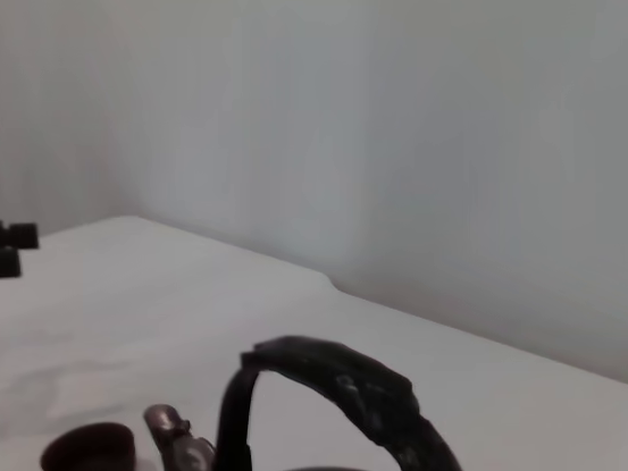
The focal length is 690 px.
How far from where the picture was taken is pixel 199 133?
2.708ft

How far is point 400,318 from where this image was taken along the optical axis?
0.61 metres

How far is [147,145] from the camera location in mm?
922

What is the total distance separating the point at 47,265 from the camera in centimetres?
80.6

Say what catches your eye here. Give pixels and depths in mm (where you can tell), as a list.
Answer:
- teacup (88,462): 404 mm
- spout (175,447): 289 mm
- handle (357,401)

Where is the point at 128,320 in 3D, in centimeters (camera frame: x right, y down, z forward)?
(-17.0, 7.9, 63.5)

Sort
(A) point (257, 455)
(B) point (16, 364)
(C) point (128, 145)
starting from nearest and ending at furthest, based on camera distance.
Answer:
(A) point (257, 455) < (B) point (16, 364) < (C) point (128, 145)

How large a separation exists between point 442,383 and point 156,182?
559 millimetres

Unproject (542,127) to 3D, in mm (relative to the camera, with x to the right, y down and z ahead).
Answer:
(169, -80, 512)

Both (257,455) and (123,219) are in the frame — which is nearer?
(257,455)

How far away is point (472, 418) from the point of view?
458mm

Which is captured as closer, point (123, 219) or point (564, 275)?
point (564, 275)

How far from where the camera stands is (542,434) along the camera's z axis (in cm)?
43.9

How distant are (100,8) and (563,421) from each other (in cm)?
75.1

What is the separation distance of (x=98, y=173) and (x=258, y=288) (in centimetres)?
47.9

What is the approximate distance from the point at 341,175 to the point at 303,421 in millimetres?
285

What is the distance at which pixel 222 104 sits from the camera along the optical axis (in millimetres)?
777

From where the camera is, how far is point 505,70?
0.52 m
